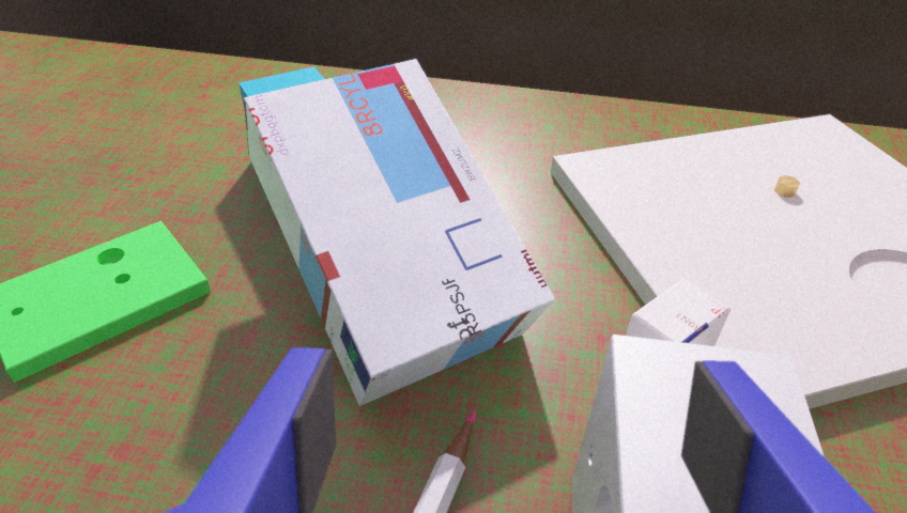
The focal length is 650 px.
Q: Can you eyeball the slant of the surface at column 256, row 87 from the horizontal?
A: 0 degrees.
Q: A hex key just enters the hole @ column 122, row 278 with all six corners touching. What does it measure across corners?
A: 7 mm.
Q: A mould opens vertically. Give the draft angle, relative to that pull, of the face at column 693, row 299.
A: 90 degrees.
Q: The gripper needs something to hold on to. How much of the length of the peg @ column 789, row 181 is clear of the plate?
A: 7 mm.
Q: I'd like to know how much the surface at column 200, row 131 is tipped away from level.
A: 0 degrees.
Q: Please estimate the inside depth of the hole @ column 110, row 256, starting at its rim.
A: 5 mm.
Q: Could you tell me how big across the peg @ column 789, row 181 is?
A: 11 mm.
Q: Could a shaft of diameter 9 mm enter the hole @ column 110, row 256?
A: Yes.
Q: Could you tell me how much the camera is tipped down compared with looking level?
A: 42 degrees.
